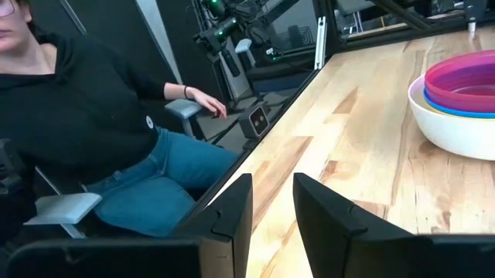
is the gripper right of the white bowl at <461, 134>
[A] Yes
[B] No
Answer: B
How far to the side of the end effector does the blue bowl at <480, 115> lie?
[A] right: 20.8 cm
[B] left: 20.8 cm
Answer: A
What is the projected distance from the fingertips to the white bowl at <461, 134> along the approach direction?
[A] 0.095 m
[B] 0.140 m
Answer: B
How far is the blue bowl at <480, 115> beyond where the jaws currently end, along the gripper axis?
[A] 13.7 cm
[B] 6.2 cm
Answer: A
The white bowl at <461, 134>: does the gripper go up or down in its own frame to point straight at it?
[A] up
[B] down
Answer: B
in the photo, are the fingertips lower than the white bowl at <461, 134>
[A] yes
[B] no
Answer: A
